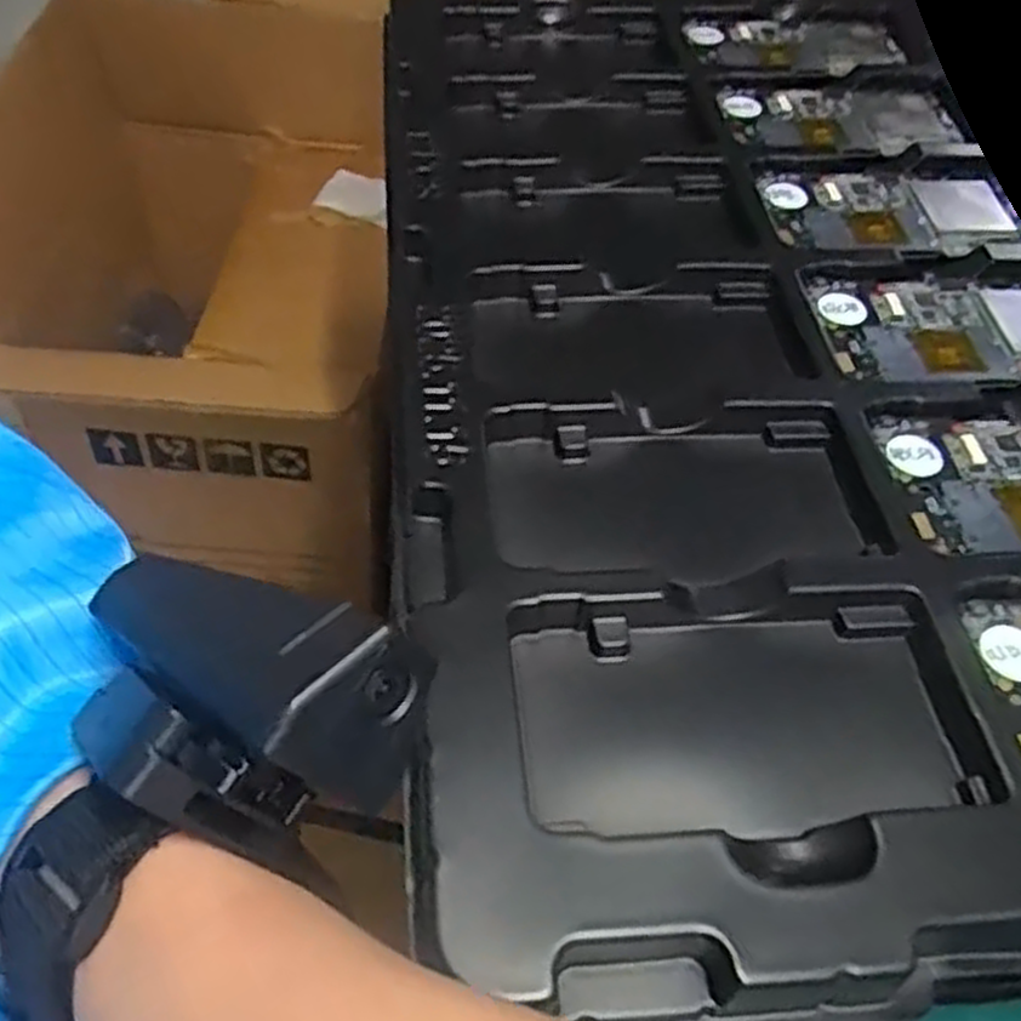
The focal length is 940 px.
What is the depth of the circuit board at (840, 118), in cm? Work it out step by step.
Opposite edges: (723, 118), (956, 124)
True span ≈ 12.2 cm
Apparent span = √((956 - 723)² + (124 - 118)²) = 233 px
Distance = focal length · true span / apparent span = 940 · 12.2 / 233 = 49.2 cm
